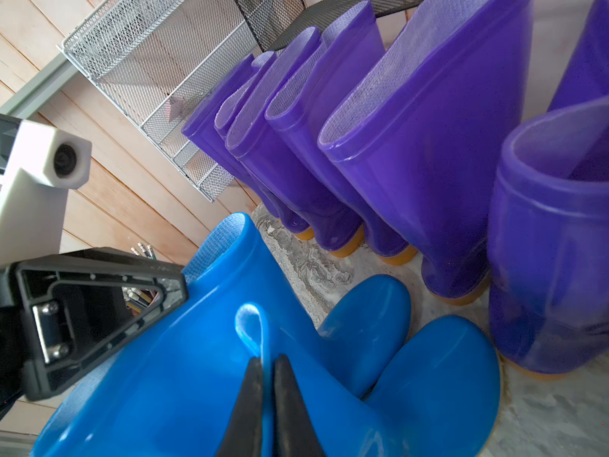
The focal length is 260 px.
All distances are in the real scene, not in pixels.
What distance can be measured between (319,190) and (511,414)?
26.9 centimetres

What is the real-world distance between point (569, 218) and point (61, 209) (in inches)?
9.45

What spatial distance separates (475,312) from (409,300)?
0.216 feet

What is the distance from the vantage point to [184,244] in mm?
624

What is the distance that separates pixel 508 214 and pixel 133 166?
60.0cm

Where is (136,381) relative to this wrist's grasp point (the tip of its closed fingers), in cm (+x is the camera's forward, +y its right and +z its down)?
(3.1, -7.7, 2.7)

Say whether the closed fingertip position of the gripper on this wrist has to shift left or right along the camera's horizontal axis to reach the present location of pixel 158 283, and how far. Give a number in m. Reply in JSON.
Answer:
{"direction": "left", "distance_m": 0.064}

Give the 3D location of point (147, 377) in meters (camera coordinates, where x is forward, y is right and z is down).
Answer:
(0.128, -0.085, 0.076)

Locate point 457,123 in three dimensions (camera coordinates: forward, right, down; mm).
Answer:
(181, 98, -64)

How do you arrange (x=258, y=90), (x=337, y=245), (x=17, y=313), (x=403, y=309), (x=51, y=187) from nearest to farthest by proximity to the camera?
(x=17, y=313) < (x=51, y=187) < (x=258, y=90) < (x=403, y=309) < (x=337, y=245)

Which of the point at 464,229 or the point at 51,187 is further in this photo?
the point at 464,229

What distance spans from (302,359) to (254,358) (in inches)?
1.12

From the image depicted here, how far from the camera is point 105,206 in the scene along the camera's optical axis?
0.489m

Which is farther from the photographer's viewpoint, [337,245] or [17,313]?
[337,245]

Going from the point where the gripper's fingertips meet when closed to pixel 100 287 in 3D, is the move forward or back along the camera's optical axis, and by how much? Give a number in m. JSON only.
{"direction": "forward", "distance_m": 0.023}

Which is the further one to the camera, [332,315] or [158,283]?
[332,315]

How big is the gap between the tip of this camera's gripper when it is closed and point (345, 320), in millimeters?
259

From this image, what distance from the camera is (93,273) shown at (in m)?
0.111

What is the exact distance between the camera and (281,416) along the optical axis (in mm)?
61

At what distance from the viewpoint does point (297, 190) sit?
30.1 cm

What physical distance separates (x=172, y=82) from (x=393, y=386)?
58.4 cm

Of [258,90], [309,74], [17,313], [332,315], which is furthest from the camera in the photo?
[332,315]

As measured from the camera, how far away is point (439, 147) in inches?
7.17

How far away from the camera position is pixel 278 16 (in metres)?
0.441

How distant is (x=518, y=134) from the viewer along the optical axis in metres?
0.107

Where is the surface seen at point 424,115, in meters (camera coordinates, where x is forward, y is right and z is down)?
(0.165, 0.071, -0.064)

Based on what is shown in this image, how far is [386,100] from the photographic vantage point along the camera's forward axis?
152 mm
